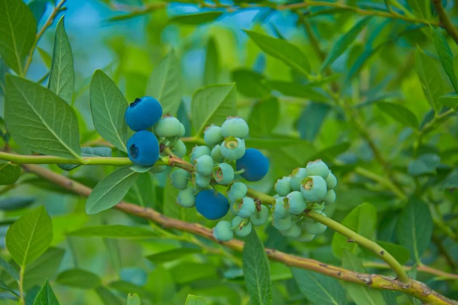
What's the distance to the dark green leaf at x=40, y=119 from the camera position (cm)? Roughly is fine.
30 cm
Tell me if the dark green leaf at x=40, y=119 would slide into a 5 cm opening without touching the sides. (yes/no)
yes
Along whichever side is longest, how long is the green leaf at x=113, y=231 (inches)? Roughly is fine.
2 in
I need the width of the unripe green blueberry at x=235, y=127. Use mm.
11 mm
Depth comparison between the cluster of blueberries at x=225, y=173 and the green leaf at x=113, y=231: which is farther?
the green leaf
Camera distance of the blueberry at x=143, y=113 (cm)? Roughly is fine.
30 cm
